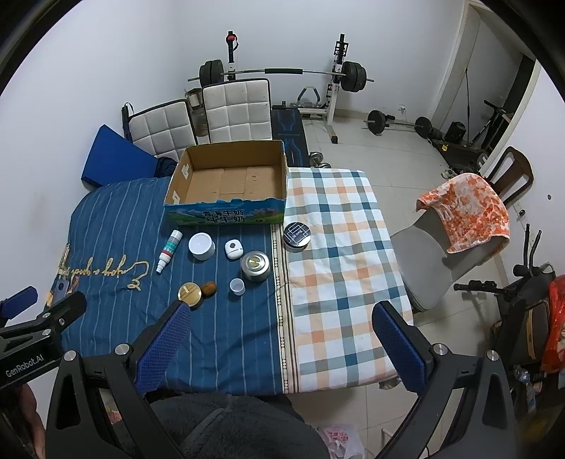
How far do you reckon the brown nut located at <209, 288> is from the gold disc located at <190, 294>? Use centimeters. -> Around 4.8 cm.
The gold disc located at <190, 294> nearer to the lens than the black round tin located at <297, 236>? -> yep
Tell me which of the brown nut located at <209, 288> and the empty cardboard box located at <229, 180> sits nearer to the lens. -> The brown nut, by the look of it.
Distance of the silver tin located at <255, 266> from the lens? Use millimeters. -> Roughly 497 mm from the viewpoint.
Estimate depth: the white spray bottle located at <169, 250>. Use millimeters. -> About 533 mm from the camera.
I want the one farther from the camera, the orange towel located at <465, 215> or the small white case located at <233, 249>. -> It's the orange towel.
